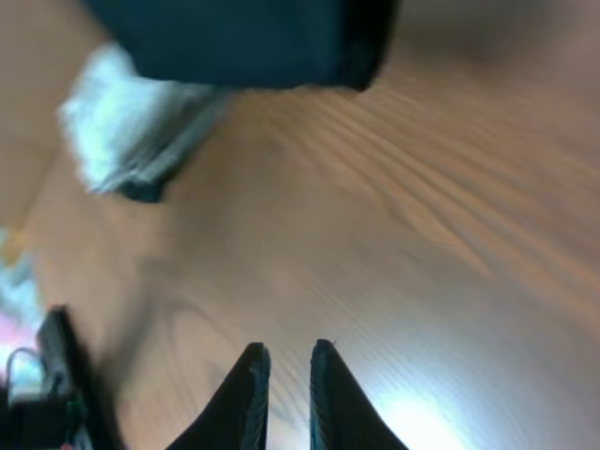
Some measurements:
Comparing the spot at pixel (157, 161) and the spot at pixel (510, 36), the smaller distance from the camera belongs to the spot at pixel (510, 36).
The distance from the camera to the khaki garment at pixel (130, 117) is 49.3 centimeters.
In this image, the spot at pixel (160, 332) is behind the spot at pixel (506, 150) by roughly 19.0 centimeters.
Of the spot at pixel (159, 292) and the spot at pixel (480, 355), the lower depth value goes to the spot at pixel (480, 355).
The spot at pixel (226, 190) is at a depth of 45.9 centimeters.
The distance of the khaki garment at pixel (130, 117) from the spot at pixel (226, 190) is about 15.9 centimeters.
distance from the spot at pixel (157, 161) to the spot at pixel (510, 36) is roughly 39.3 centimeters
